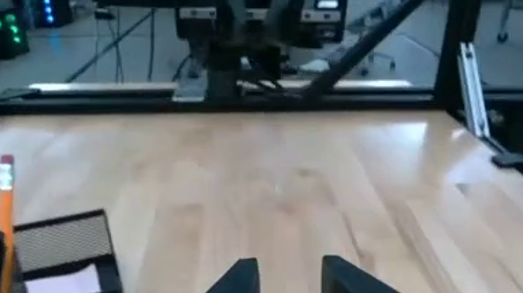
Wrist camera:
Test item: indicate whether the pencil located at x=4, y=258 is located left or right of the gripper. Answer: Going by the photo, left.
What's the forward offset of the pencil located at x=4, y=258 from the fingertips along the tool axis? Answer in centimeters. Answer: It's 10.4 cm.
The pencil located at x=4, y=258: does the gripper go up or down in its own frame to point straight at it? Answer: You'd move down.
